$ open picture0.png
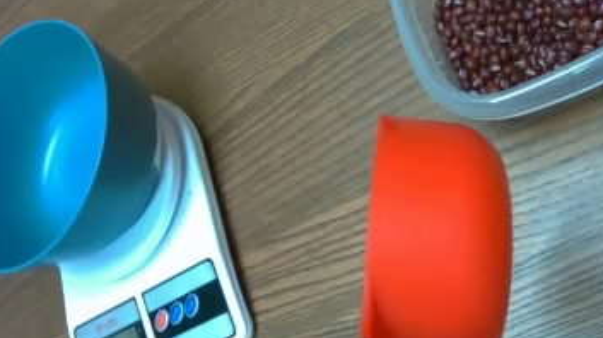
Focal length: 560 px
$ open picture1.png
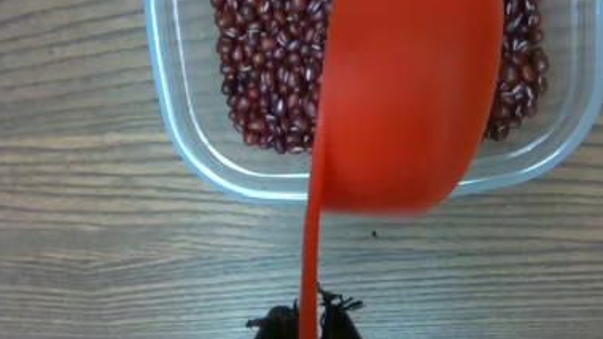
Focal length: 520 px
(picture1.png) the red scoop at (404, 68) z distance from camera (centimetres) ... 9.3
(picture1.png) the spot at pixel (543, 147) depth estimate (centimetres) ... 17.8
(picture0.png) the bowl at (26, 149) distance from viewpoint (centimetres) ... 45.2
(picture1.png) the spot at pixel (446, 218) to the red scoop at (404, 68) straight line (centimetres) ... 18.4
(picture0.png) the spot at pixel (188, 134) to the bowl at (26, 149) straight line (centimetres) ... 13.4
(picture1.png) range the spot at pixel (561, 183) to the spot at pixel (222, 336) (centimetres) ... 20.1
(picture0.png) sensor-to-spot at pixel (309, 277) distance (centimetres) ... 36.0
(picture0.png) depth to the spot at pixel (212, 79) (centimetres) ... 44.6
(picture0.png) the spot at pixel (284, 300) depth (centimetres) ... 36.6
